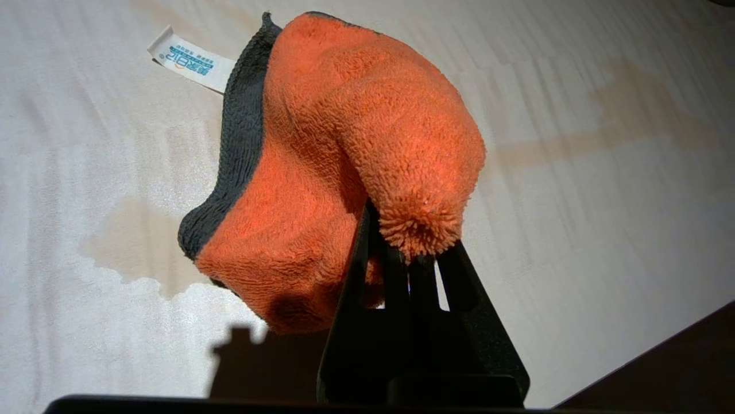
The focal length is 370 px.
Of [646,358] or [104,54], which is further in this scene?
[646,358]

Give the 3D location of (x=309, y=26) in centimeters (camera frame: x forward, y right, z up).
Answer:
(15.7, -2.5, 7.8)

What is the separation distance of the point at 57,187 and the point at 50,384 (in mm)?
81

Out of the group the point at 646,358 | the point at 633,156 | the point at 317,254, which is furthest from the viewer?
the point at 633,156

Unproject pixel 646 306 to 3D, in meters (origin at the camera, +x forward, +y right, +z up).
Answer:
(0.225, 0.171, -0.058)

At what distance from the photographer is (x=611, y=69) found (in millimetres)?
279

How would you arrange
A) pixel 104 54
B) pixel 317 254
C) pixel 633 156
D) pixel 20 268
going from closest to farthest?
pixel 317 254
pixel 20 268
pixel 104 54
pixel 633 156

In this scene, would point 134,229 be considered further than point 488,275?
No

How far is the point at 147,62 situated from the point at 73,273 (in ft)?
0.354

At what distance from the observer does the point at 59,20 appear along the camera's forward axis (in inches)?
7.20

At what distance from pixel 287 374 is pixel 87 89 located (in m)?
0.165

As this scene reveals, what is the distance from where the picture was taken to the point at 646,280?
0.231 m

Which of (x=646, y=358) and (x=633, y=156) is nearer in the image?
(x=646, y=358)

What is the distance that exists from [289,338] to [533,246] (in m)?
0.146

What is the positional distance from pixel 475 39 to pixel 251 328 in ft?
0.742

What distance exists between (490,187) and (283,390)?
15.5 cm

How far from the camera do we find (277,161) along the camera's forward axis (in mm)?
153

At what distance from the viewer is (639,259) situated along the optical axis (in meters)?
0.234

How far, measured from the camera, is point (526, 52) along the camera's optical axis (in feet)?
0.854

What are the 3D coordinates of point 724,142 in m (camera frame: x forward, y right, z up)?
(0.290, 0.281, 0.055)

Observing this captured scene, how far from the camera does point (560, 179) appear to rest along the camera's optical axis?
0.236m

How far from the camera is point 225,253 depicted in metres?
0.140

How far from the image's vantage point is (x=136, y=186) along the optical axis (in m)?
0.171
